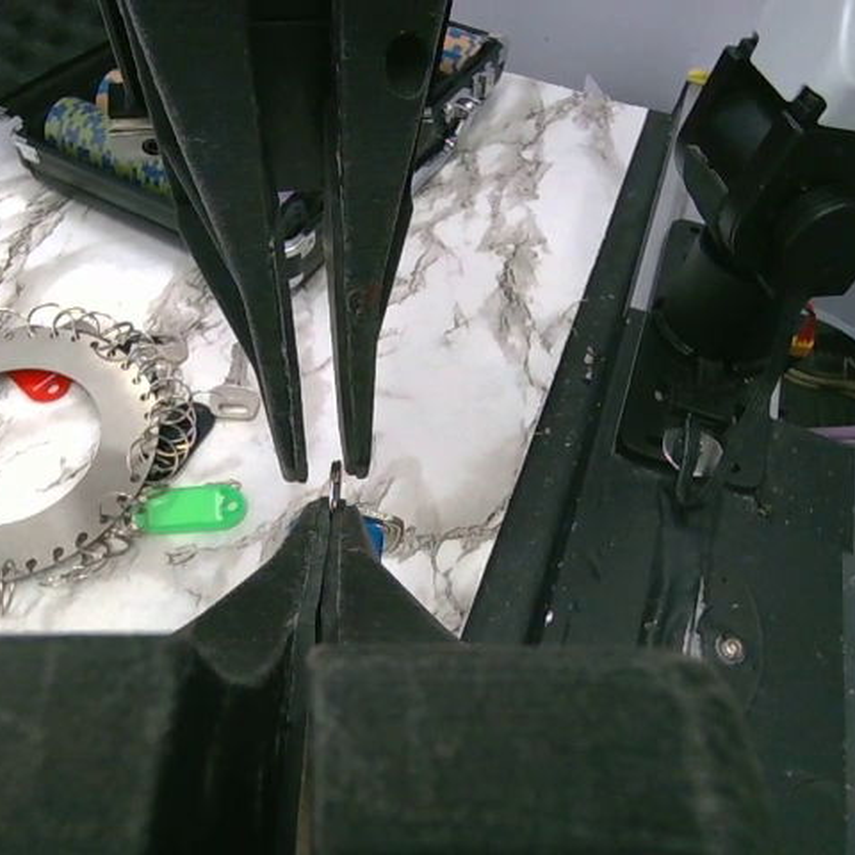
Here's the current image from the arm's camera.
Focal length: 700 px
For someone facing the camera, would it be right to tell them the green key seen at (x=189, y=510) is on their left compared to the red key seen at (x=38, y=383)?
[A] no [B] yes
B
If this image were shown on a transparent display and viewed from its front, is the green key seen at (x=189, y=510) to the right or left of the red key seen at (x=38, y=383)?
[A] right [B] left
A
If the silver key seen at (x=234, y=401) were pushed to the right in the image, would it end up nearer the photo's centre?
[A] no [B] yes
B
